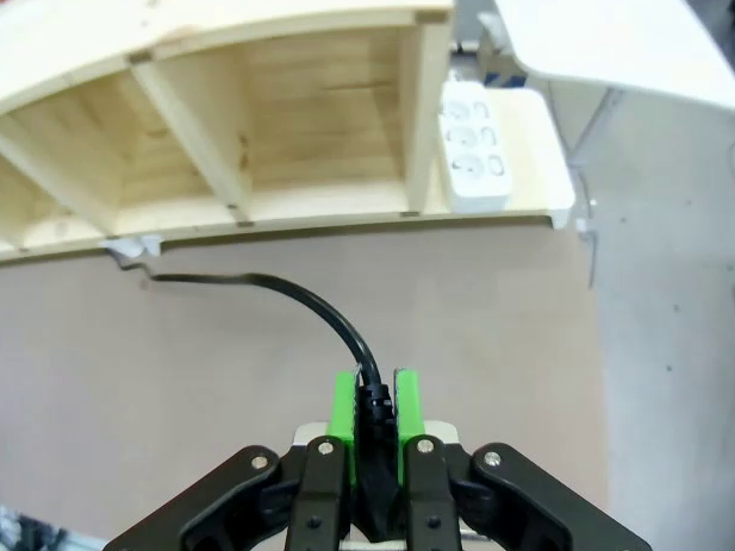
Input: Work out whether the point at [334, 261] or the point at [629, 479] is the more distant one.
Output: point at [629, 479]
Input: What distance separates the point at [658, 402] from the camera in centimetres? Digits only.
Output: 127
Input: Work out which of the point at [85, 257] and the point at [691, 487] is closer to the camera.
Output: point at [85, 257]
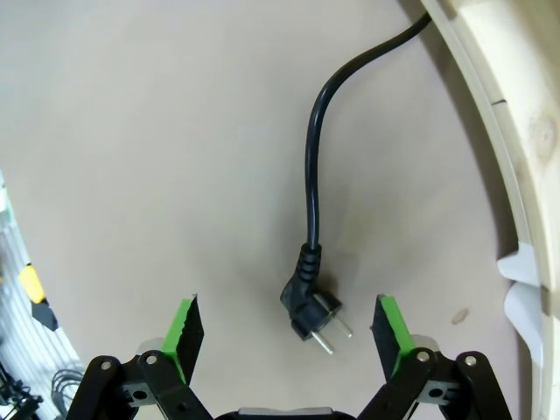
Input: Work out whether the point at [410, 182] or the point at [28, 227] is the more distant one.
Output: point at [28, 227]
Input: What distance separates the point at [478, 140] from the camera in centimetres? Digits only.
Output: 19
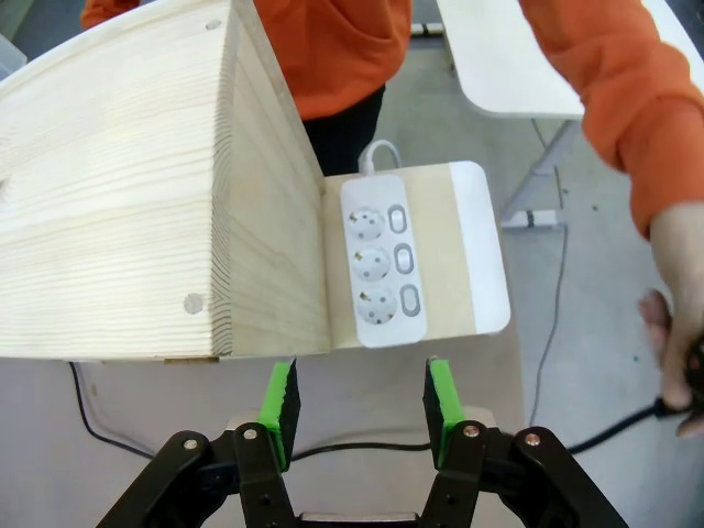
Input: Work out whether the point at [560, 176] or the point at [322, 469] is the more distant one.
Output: point at [560, 176]
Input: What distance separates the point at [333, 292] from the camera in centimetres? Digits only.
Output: 43
